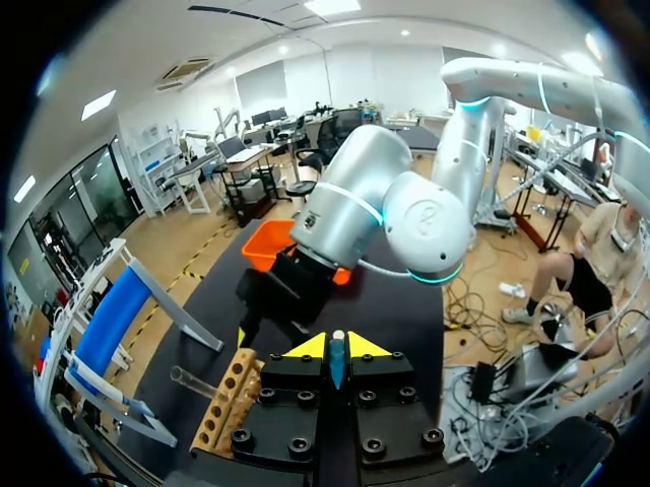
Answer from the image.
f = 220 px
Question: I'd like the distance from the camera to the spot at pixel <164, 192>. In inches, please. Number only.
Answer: 124.9

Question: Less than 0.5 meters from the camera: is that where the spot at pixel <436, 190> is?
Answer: Yes

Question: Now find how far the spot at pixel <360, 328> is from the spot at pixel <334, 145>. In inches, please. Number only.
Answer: 92.8

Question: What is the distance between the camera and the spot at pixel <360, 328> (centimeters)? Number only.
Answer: 43.6

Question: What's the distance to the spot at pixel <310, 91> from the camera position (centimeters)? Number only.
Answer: 406.8

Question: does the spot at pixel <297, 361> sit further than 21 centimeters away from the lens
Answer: No

